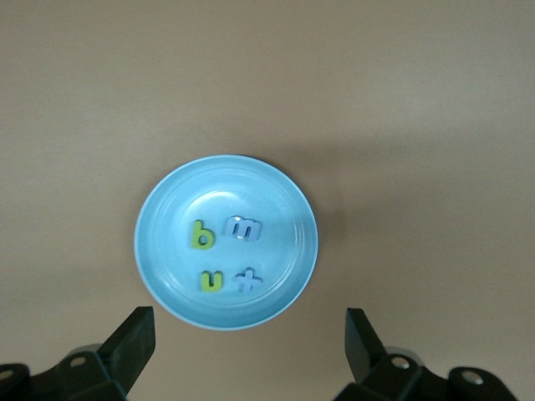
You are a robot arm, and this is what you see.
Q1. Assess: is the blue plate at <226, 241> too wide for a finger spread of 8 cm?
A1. Yep

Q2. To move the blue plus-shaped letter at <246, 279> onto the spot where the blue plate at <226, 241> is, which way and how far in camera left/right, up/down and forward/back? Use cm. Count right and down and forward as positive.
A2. (-2, -4, 0)

